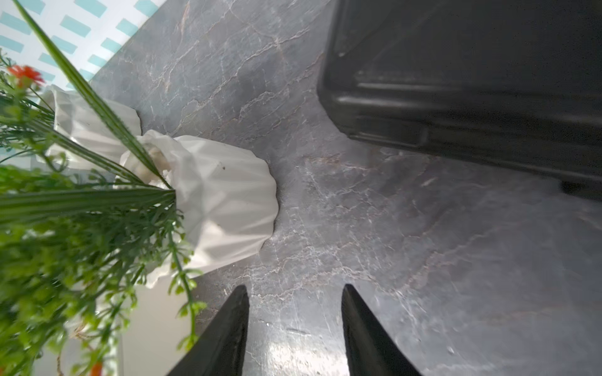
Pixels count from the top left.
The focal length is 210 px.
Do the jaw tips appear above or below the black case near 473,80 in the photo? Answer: below
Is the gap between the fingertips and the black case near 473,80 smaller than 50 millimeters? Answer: no
